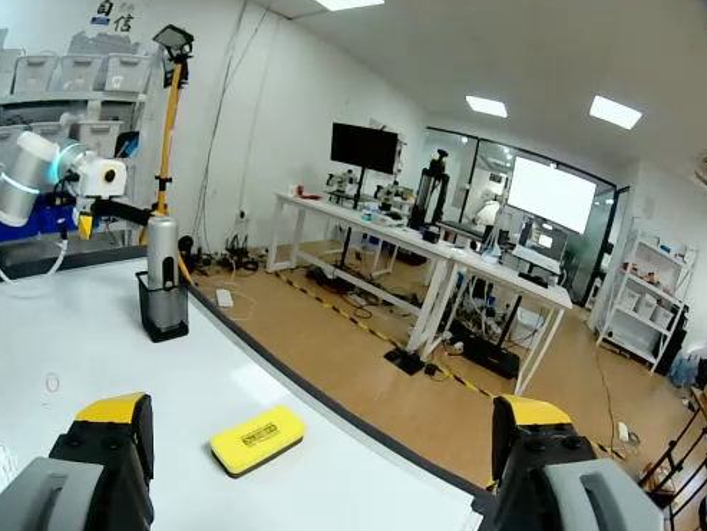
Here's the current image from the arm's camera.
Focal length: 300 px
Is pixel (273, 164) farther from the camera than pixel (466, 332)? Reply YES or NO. YES
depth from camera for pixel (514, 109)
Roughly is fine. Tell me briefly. The depth is 12 feet.
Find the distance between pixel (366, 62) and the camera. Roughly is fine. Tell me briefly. Looks like 12 feet.
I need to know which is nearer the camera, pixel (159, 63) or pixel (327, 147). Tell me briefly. Pixel (159, 63) is closer to the camera.
